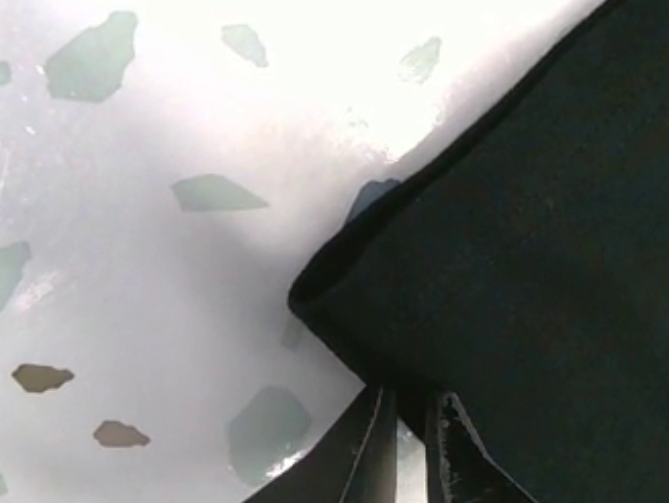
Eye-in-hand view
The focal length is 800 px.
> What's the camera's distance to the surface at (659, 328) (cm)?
15.6 cm
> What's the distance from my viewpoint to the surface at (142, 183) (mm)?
135 mm
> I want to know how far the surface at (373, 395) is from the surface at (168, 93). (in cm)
6.0 cm
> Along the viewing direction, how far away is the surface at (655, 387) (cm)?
15.9 cm
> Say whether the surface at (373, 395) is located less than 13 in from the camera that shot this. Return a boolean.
true
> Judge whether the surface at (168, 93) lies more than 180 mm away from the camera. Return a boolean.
false
